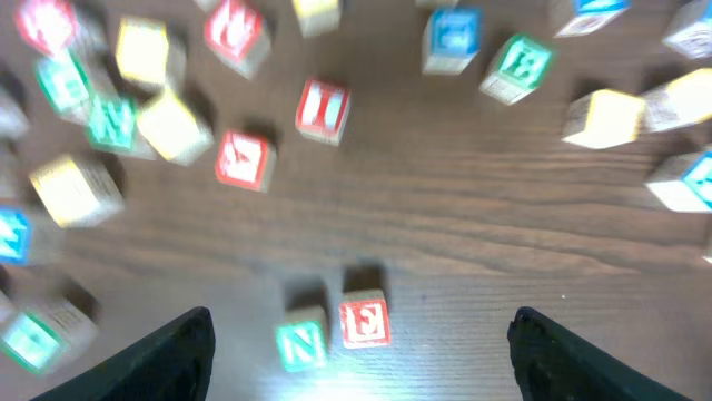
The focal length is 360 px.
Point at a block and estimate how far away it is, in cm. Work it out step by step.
Location: (523, 61)
Endpoints: (494, 58), (541, 83)
Apparent size = sqrt((541 - 494)**2 + (83 - 58)**2) = 53 px
Actual size ~ 3.5 cm
Distance = focal length * actual size / apparent size = 360 * 3.5 / 53 = 23.8 cm
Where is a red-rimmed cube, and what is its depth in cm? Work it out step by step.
Location: (246, 163)
Endpoints: (218, 154), (273, 167)
Apparent size = sqrt((273 - 218)**2 + (167 - 154)**2) = 57 px
Actual size ~ 3.6 cm
Distance = focal length * actual size / apparent size = 360 * 3.6 / 57 = 22.7 cm
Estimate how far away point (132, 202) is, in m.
0.264
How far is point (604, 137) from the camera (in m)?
0.242
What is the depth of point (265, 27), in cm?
26.8
